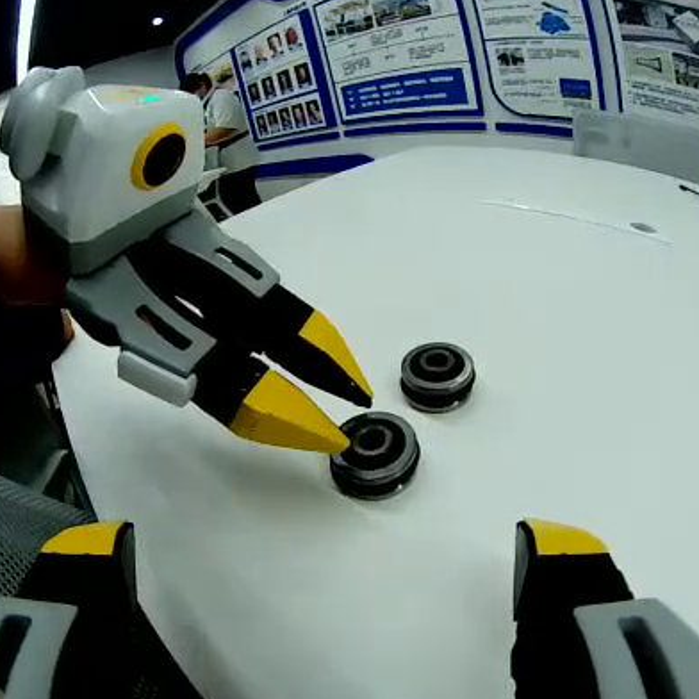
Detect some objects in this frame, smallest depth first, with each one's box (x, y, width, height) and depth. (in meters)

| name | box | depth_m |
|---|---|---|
| black round bearing | [330, 412, 91, 89] | 0.164 |
| black round bearing | [401, 342, 75, 72] | 0.201 |
| white information board | [234, 16, 92, 125] | 2.620 |

